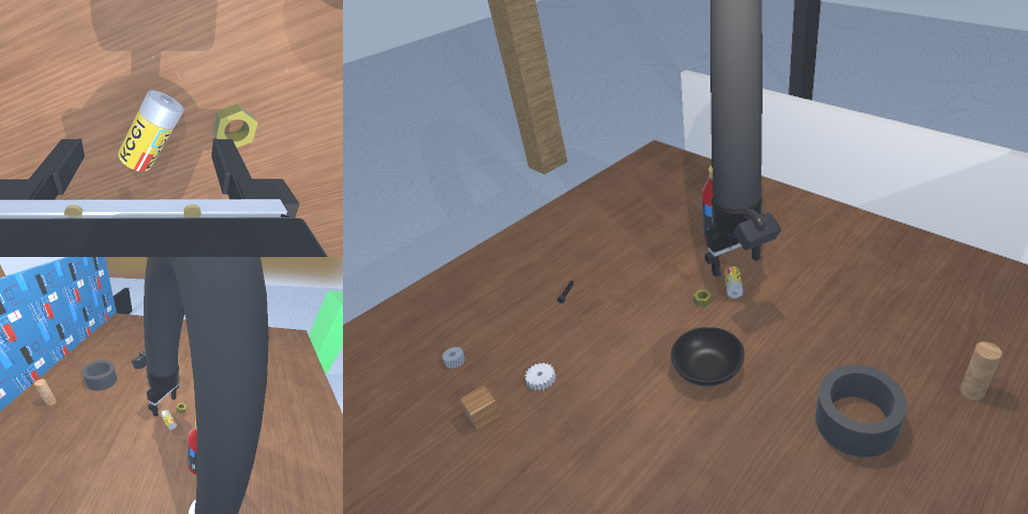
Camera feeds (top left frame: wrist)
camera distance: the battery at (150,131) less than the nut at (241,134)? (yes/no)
yes
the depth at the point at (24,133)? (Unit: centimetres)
17.4 centimetres
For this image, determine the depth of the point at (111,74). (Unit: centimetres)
15.5 centimetres
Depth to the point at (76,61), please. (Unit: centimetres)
15.1 centimetres
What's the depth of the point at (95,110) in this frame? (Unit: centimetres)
16.6 centimetres
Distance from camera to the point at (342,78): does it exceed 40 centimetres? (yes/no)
no
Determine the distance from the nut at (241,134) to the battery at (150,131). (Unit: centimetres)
6.7 centimetres
